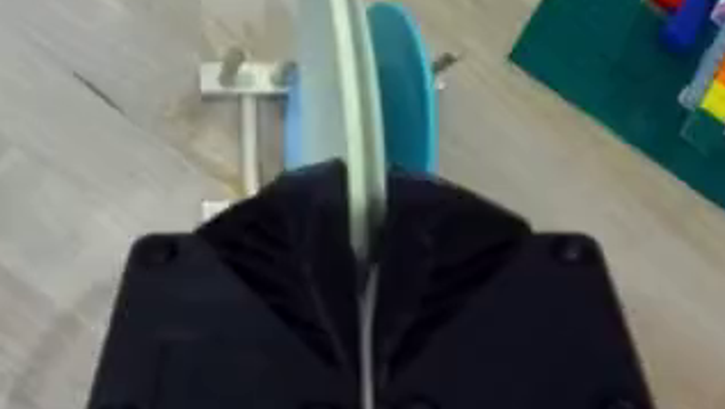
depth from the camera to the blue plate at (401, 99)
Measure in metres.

Its depth is about 0.340 metres.

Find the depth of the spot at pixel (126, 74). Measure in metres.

The depth is 0.411 metres.

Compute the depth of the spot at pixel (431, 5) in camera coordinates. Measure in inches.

I'd say 17.6 inches.

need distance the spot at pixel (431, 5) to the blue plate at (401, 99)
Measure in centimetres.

Looks like 12.9 centimetres.

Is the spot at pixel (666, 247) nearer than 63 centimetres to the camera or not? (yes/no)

Yes

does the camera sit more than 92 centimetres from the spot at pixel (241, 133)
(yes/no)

No

